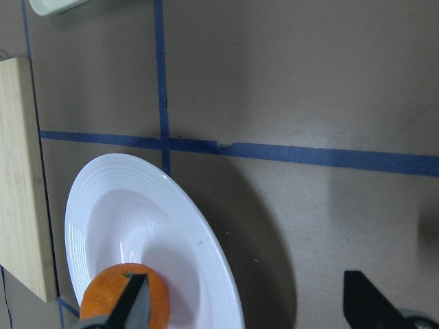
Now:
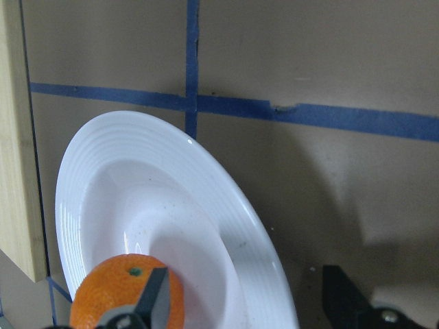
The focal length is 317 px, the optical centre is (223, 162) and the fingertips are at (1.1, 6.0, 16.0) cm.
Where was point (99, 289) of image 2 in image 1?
[101, 288]
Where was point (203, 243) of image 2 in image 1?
[181, 252]
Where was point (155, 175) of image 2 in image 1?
[141, 200]
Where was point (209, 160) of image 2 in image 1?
[175, 187]
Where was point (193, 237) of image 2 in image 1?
[173, 247]
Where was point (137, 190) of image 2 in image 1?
[129, 213]
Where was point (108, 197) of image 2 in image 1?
[106, 219]
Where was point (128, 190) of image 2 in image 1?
[122, 212]
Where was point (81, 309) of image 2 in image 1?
[89, 304]
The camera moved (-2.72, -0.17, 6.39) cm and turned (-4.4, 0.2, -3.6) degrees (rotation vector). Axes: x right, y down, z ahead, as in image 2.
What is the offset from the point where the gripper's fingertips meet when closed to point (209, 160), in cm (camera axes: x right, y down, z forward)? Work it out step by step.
Match in image 1: (175, 187)
Lens distortion: small
Without the rotation = (175, 187) rotated by (4.4, -0.2, 3.6) degrees = (173, 160)
Parallax in x = 173 - 209 = -36 px
Pixels from centre = 173 - 223 = -50 px
Depth = (focal length * move right - pixels from centre * move ahead) / parallax = (317 * (-2.72) - (-50) * 6.39) / (-36) = (-862.24 - (-319.5)) / (-36) = -542.74 / (-36) = 15.1 cm
Right of the camera = (x - centre x) * depth / focal length = (209 - 223) * 15.1 / 317 = -0.7 cm
Down from the camera = (y - centre y) * depth / focal length = (160 - 162) * 15.1 / 317 = -0.1 cm
Offset = (right, down, depth) - fingertips = (-0.7, -0.1, 15.1) - (1.1, 6.0, 16.0) = (-1.8, -6.1, -0.9) cm
If I closed now, would that point be between the fingertips? no
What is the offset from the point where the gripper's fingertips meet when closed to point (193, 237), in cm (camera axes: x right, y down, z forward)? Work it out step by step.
Match in image 1: (173, 247)
Lens distortion: small
Without the rotation = (173, 247) rotated by (4.4, -0.2, 3.6) degrees = (168, 218)
Parallax in x = 168 - 193 = -25 px
Pixels from centre = 168 - 223 = -55 px
Depth = (focal length * move right - pixels from centre * move ahead) / parallax = (317 * (-2.72) - (-55) * 6.39) / (-25) = (-862.24 - (-351.45)) / (-25) = -510.79 / (-25) = 20.4 cm
Right of the camera = (x - centre x) * depth / focal length = (193 - 223) * 20.4 / 317 = -1.9 cm
Down from the camera = (y - centre y) * depth / focal length = (237 - 162) * 20.4 / 317 = 4.8 cm
Offset = (right, down, depth) - fingertips = (-1.9, 4.8, 20.4) - (1.1, 6.0, 16.0) = (-3.0, -1.2, 4.4) cm
If I closed now, would that point be between the fingertips? no
